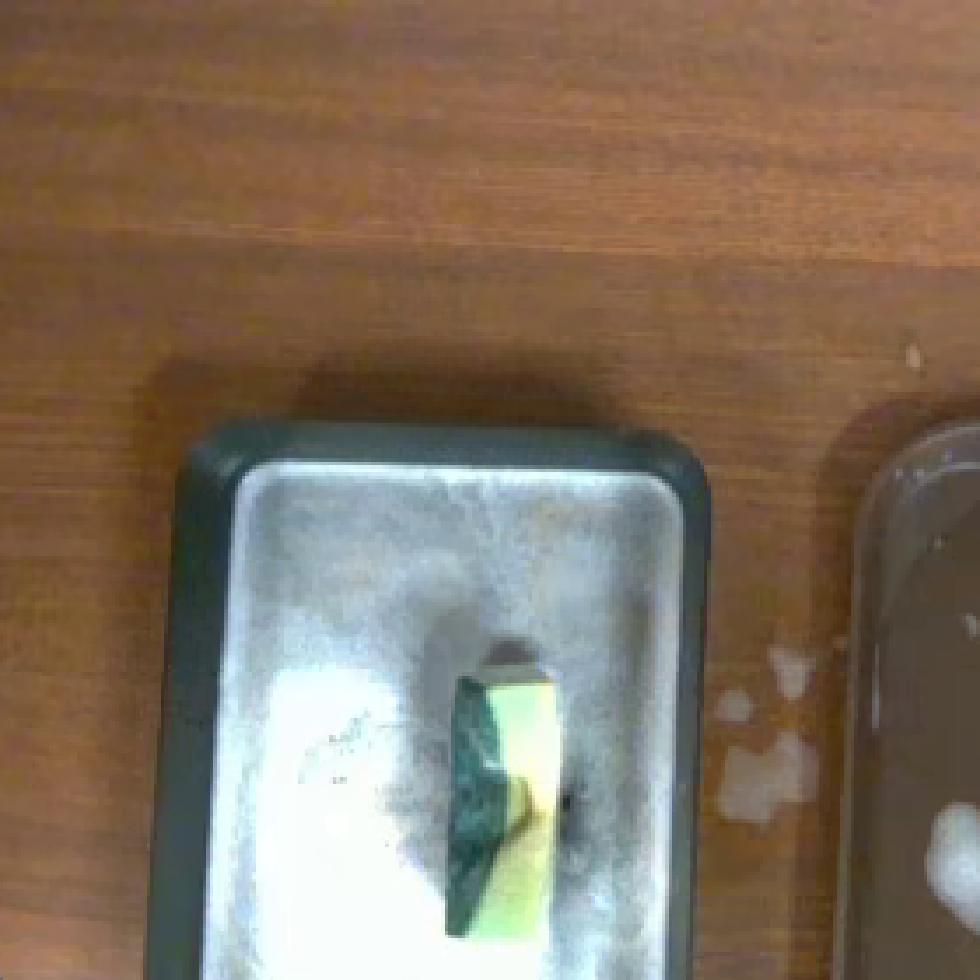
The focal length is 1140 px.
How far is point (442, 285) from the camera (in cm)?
44.3
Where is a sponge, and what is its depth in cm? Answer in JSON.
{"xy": [502, 852], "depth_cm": 37.8}
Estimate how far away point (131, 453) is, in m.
0.44
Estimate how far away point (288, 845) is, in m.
0.42
